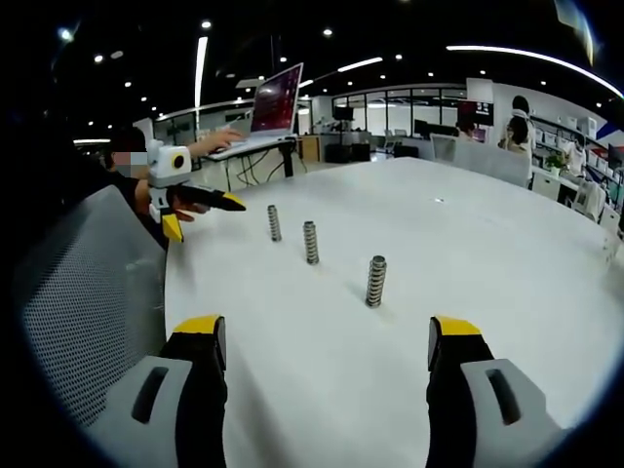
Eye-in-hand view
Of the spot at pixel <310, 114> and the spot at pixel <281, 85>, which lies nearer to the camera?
spot at pixel <281, 85>
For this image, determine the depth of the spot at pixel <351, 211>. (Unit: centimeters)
43.0
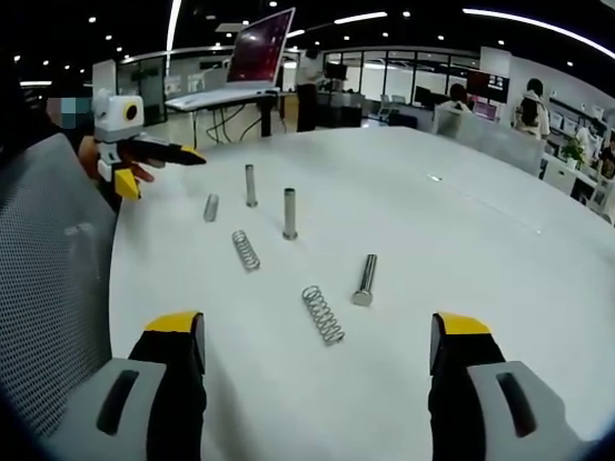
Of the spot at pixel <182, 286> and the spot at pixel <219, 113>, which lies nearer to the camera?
spot at pixel <182, 286>
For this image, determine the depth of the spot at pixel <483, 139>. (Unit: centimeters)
87.6
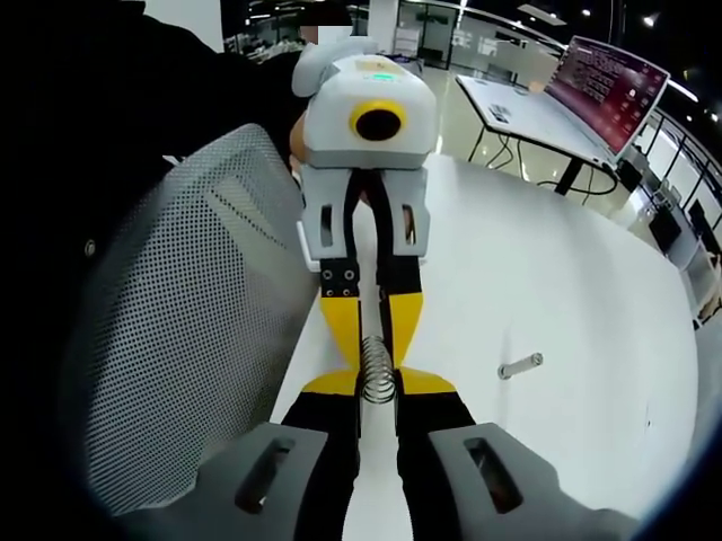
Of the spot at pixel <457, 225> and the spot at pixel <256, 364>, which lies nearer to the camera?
spot at pixel <256, 364>
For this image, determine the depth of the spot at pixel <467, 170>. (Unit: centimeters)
40.0
